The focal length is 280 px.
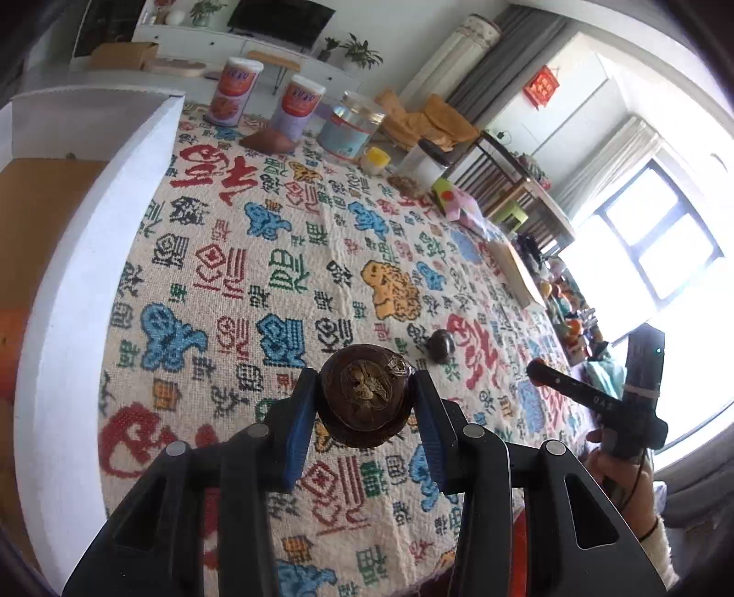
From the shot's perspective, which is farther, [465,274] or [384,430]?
[465,274]

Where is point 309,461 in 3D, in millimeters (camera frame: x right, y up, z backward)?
(-42, -122, -194)

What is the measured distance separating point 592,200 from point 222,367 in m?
3.69

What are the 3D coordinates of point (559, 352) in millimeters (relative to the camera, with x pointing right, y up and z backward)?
(527, -129, -621)

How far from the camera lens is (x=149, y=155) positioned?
0.17 m

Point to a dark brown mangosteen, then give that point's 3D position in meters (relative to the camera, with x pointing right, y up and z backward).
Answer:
(364, 397), at (0.001, -0.038, -0.110)

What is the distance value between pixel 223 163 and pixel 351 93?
266 mm

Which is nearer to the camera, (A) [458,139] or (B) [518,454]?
(B) [518,454]

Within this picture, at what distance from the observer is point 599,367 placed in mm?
922

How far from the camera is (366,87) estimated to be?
7.222ft

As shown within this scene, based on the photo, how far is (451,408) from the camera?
9.3 cm

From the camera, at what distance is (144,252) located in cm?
20.1

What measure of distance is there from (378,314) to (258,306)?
0.450 ft

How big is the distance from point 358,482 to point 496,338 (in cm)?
35.0

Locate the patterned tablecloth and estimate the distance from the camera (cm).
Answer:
(284, 275), 28.2 cm

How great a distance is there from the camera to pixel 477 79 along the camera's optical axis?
1.89 m

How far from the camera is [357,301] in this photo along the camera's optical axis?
1.036 ft

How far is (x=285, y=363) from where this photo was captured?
0.757ft

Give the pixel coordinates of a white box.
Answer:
(78,257)

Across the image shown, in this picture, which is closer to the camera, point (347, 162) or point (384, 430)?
point (384, 430)
